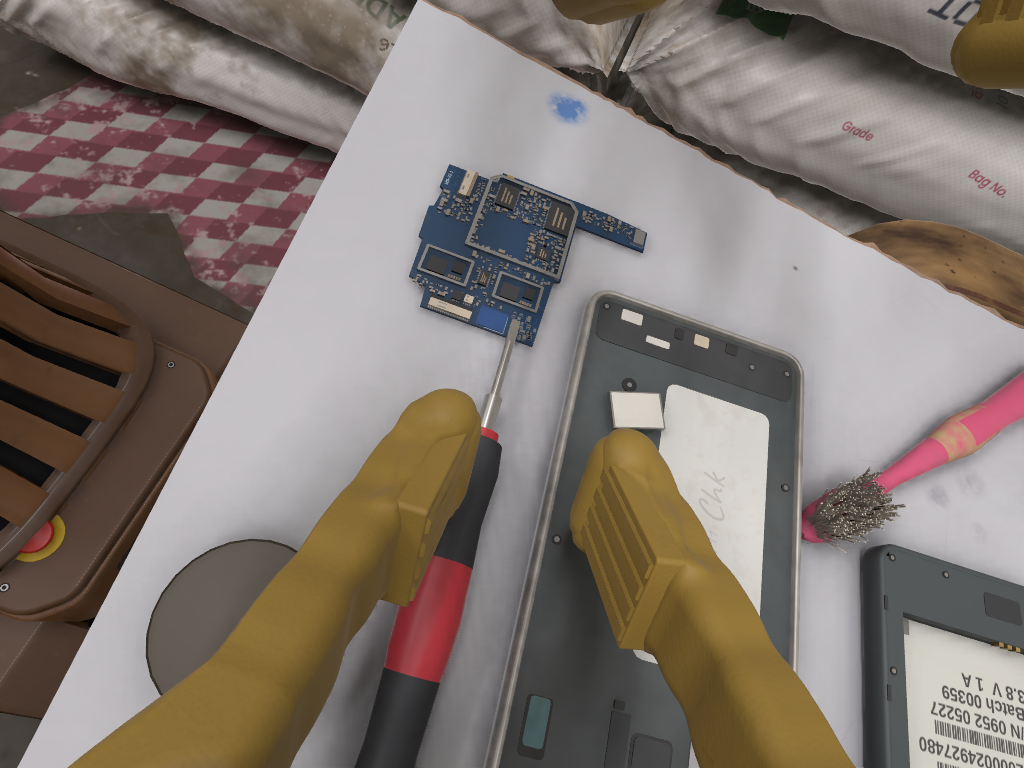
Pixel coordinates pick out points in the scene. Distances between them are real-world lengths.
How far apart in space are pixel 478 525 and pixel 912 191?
2.531 ft

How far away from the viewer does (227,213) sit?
0.94 metres

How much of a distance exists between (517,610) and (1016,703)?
15.3 centimetres

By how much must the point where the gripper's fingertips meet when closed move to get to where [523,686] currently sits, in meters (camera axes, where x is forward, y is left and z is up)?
(0.007, 0.001, -0.055)

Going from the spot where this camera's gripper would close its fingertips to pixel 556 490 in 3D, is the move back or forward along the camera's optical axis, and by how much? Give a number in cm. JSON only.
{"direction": "forward", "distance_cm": 2.6}

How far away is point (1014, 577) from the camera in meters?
0.20

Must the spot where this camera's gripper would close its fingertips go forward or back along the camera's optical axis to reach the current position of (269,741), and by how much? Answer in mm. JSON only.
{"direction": "back", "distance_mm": 75}

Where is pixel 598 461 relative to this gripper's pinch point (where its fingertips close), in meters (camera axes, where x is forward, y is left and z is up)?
(-0.009, -0.015, 0.002)

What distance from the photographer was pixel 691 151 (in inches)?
9.30

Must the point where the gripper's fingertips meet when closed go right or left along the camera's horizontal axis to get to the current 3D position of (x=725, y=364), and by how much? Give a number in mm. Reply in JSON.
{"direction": "right", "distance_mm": 67}

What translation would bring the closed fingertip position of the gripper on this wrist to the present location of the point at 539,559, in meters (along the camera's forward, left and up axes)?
(0.018, -0.004, -0.027)

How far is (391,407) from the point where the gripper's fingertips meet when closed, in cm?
5.1

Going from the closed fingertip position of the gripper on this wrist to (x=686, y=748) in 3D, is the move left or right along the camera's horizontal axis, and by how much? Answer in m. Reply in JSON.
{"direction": "right", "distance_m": 0.040}

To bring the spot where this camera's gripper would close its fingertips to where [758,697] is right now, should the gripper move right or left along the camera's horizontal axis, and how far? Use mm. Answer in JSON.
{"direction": "right", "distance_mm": 30}

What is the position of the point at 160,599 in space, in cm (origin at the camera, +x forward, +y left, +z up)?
(12.5, 7.6, -4.6)

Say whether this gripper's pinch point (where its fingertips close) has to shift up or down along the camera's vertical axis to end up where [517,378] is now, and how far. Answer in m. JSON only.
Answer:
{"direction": "up", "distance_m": 0.021}

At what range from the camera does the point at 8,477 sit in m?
0.53

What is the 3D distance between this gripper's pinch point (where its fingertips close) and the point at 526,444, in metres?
0.04

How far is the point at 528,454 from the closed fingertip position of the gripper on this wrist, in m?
0.04

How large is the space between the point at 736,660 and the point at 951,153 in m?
0.78
